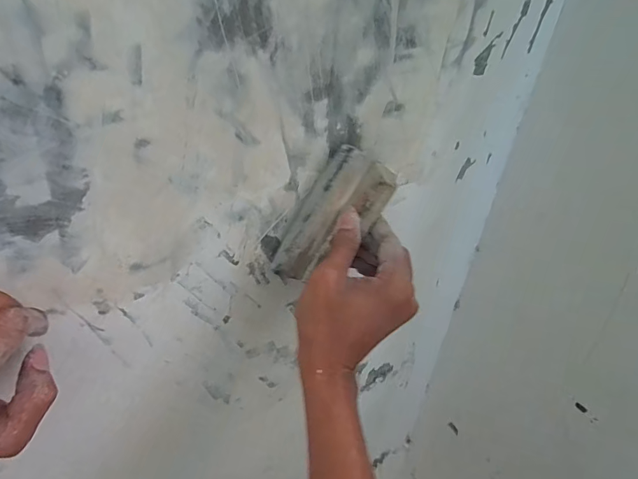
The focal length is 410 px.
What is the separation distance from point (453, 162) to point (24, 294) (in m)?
0.394

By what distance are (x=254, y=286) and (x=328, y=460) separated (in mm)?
161

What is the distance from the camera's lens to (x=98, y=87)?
24.3cm

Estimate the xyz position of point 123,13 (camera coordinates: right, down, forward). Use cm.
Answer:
(-10.9, -12.6, 23.0)

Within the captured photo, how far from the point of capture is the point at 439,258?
0.523m

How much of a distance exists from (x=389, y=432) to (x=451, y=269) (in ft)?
1.083

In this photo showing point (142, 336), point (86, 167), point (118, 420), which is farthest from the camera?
point (118, 420)

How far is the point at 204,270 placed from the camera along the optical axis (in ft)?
1.143

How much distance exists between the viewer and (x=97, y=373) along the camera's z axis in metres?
0.342

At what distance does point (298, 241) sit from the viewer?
1.162 ft

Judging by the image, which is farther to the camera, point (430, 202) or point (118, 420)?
point (430, 202)

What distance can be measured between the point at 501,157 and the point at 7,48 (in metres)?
0.447

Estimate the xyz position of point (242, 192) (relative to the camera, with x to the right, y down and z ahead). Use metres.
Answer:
(-0.061, -0.037, 0.328)

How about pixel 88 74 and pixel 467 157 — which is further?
pixel 467 157

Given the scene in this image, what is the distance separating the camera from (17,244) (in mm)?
264

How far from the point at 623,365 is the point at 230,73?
471 millimetres

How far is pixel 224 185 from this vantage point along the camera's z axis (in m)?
0.318

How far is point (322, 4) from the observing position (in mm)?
284

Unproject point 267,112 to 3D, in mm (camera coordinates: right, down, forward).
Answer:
(-38, -94, 305)

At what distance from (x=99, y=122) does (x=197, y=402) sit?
11.61 inches

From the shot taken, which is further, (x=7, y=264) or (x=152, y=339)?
(x=152, y=339)

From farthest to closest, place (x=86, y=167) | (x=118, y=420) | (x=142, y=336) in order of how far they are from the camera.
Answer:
(x=118, y=420)
(x=142, y=336)
(x=86, y=167)

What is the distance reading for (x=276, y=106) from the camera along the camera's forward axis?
1.006 feet
